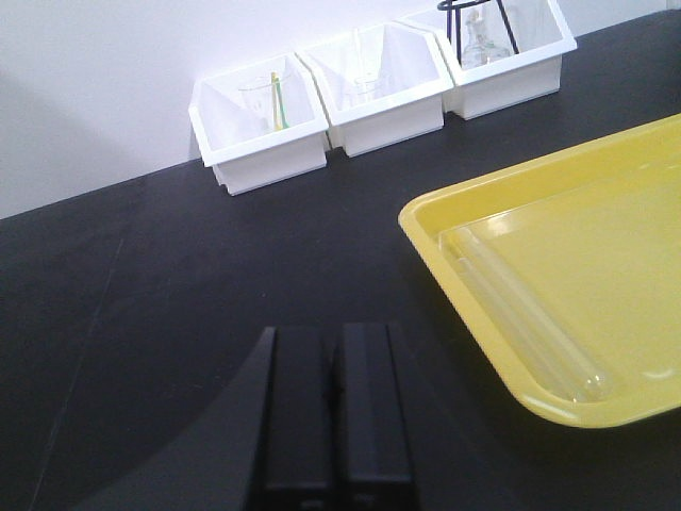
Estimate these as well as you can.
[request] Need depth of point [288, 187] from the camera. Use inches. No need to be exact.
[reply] It's about 25 in away.
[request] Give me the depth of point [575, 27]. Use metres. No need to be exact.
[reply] I'd estimate 0.87 m.
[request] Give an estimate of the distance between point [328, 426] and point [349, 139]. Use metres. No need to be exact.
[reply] Estimated: 0.59 m.
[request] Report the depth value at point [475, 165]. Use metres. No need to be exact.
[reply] 0.56 m from the camera.
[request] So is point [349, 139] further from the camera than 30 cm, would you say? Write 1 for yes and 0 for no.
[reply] 1
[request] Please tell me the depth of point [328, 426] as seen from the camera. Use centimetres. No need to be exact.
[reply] The camera is 9 cm from point [328, 426].
